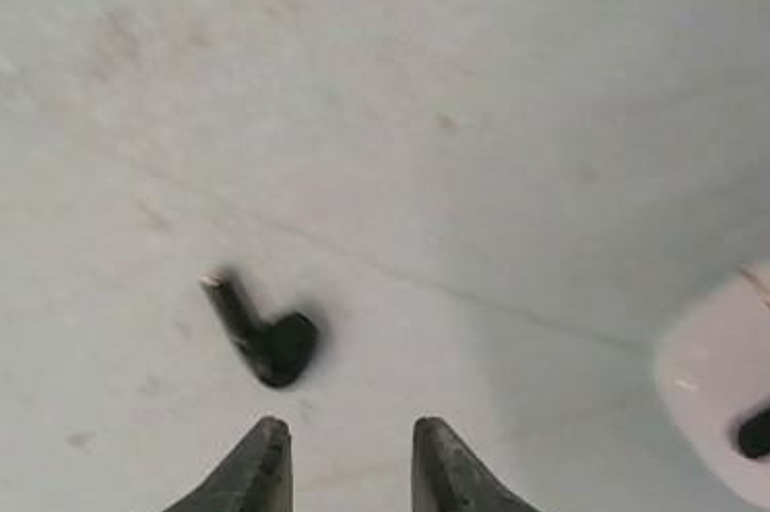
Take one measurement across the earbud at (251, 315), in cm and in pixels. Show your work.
True size ≈ 3.1 cm
Edge pixels: (213, 277), (306, 370)
Size in pixels = √((306 − 213)² + (370 − 277)²) = 132 px
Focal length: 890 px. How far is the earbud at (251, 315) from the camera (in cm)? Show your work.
Distance = focal length × true size / size in pixels = 890 × 3.1 / 132 = 20.9 cm
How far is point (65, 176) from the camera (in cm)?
20.1
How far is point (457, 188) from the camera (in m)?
0.195
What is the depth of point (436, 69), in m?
0.187
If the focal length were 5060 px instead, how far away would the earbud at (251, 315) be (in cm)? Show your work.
Distance = focal length × true size / size in pixels = 5060 × 3.1 / 132 = 118.8 cm
